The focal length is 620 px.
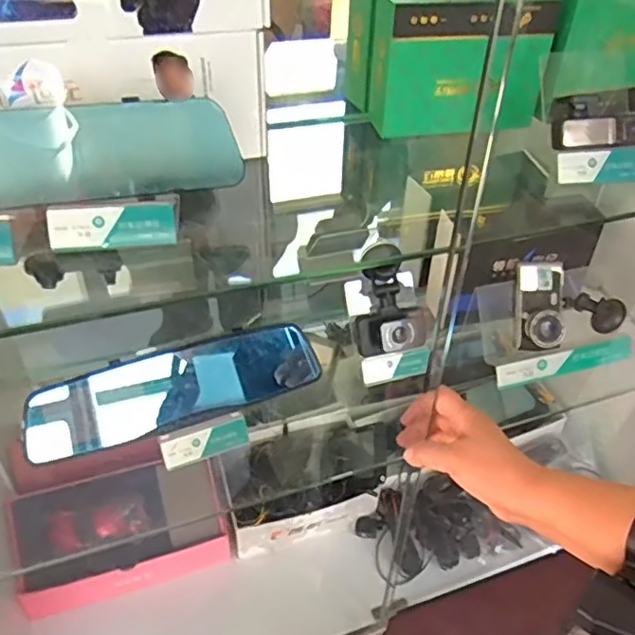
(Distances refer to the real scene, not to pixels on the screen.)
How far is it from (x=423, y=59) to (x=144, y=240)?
1.028 ft

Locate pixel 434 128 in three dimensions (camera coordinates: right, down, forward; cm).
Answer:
(12.3, -19.8, 64.0)

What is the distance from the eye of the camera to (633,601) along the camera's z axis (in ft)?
1.171

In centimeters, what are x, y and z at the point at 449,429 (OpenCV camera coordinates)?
(11.1, 9.3, 51.3)

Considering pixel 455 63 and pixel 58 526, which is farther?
pixel 58 526

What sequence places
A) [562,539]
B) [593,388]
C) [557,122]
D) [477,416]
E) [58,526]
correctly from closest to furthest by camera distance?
[562,539]
[477,416]
[557,122]
[58,526]
[593,388]

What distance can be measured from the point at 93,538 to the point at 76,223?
1.769ft

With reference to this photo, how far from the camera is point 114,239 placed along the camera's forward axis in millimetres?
477

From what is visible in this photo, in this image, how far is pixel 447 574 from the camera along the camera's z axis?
87.2 centimetres

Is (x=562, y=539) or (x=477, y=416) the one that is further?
(x=477, y=416)

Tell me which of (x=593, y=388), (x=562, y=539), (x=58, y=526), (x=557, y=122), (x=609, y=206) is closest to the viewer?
(x=562, y=539)

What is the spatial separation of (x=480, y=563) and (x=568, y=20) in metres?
0.702

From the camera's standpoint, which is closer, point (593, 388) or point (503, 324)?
point (503, 324)

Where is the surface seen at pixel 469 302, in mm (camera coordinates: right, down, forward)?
(197, -19, 790)

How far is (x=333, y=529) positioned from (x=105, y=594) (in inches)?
12.40

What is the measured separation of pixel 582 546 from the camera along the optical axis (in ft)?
1.330

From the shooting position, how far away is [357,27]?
641 millimetres

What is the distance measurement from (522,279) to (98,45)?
0.527 m

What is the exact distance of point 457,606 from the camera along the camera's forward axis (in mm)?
1203

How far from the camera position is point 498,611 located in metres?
1.210

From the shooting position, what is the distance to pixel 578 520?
40.5 centimetres

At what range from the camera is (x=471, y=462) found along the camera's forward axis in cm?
44.7

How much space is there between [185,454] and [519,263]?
1.494 ft
